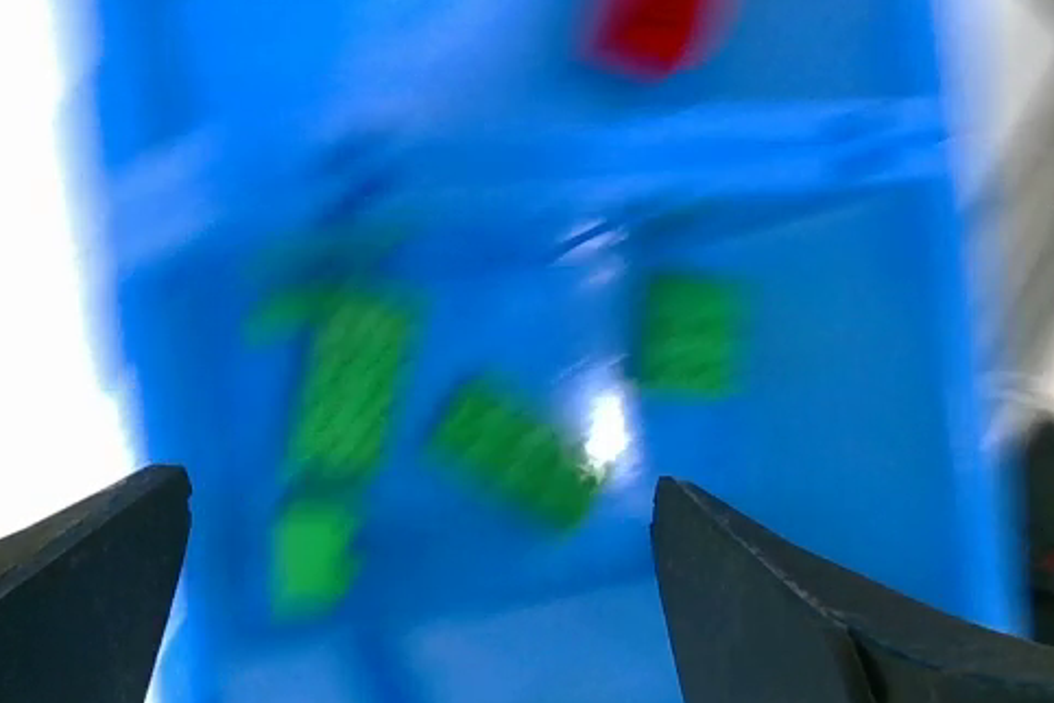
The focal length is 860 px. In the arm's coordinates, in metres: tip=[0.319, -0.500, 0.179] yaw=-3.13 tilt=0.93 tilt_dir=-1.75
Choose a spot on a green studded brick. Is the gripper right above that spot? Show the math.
Green studded brick: pixel (489, 437)
Going straight down, the gripper lands at: (330, 455)
Gap right in the picture ≈ 0.057 m
Gap up in the picture ≈ 0.006 m
Picture right, in the arm's axes = (cos(yaw), sin(yaw)) = (cos(-3.13), sin(-3.13)) = (-1.000, -0.012)
Picture up, in the arm's axes = (-sin(yaw), cos(yaw)) = (0.012, -1.000)
Move = gap right × picture right + gap up × picture up = 0.057 × (-1.000, -0.012) + 0.006 × (0.012, -1.000) = (-0.057, -0.007) m
New position = tip + move = (0.319, -0.500) + (-0.057, -0.007) = (0.262, -0.507) m
Length of the move = √((-0.057)² + (-0.007)²) = 0.057 m
Lined up (within 0.02 m)? 0.057 ≥ 0.02, so no
